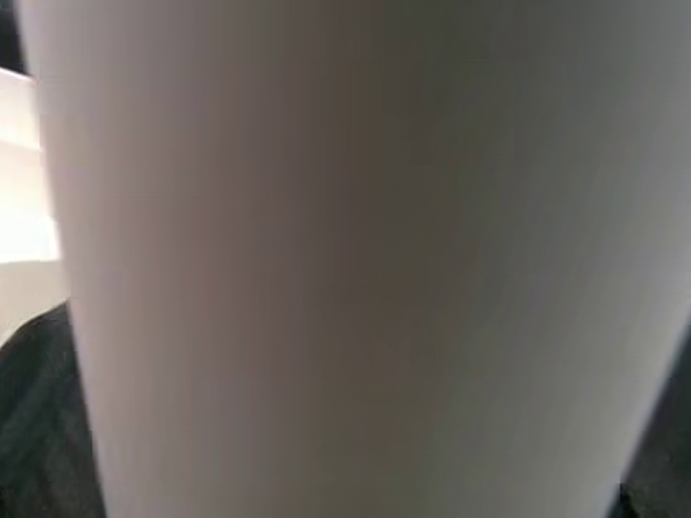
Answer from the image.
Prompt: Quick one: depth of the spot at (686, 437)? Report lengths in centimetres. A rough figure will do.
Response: 7 centimetres from the camera.

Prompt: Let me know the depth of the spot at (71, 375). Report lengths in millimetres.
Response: Looks like 66 millimetres.

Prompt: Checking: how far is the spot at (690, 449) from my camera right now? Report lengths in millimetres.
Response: Looks like 68 millimetres.

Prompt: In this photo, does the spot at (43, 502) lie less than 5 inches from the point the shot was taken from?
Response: yes

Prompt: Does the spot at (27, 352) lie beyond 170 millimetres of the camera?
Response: no

